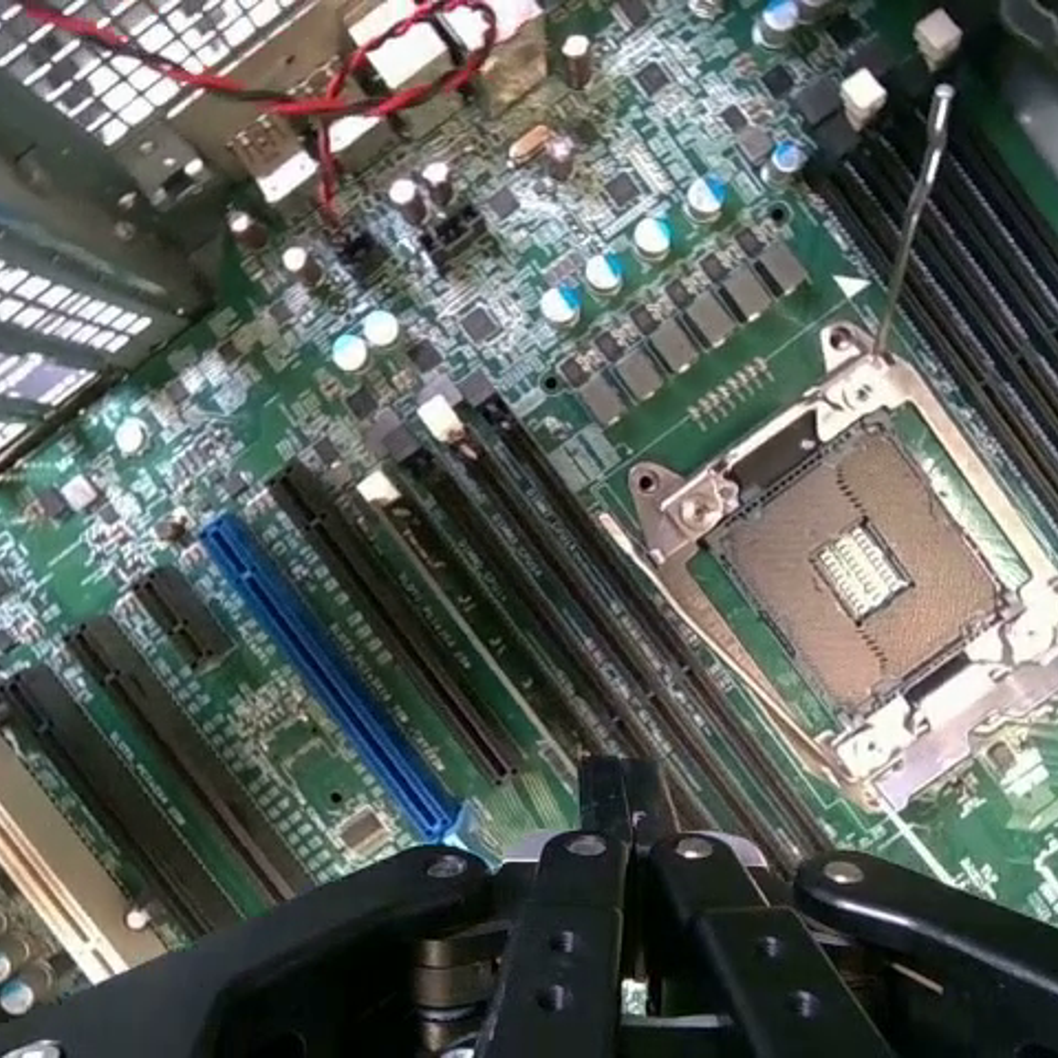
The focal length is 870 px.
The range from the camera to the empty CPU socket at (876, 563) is 207 millimetres.
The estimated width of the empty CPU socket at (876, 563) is 49 millimetres.
